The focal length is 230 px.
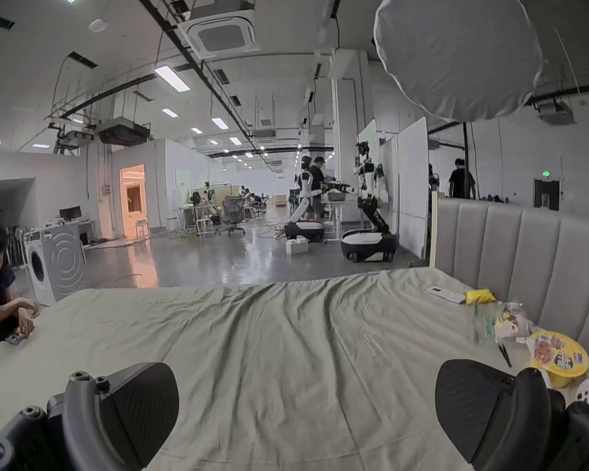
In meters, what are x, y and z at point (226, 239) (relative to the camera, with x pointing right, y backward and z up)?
(-1.503, -5.011, -0.078)

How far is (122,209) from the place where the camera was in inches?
237.93

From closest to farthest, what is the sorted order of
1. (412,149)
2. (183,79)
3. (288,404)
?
1. (288,404)
2. (412,149)
3. (183,79)

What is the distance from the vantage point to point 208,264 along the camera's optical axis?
3.27 m

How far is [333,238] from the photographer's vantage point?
13.829ft

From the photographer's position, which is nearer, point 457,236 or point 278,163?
point 457,236

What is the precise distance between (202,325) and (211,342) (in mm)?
106

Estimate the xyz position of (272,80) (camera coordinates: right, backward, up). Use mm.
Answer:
(-704, -6036, 4696)

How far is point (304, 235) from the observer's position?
13.077ft

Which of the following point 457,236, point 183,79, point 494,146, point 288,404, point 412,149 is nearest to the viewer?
point 288,404

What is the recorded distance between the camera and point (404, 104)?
238.32 inches

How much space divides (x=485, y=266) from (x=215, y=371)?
0.95 m

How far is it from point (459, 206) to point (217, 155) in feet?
24.18

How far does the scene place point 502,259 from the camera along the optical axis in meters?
0.58

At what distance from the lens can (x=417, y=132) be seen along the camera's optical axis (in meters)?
2.42

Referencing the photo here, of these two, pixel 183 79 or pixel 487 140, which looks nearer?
pixel 183 79

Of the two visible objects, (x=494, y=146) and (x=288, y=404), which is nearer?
(x=288, y=404)

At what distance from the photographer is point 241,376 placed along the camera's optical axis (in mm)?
433

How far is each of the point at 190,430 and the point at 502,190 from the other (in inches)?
339.73

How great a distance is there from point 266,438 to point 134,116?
811.9 centimetres

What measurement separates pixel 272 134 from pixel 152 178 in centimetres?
407.1

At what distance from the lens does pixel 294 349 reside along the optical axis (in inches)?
20.73

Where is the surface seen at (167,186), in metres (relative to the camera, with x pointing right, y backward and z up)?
(-3.839, -6.300, 1.539)
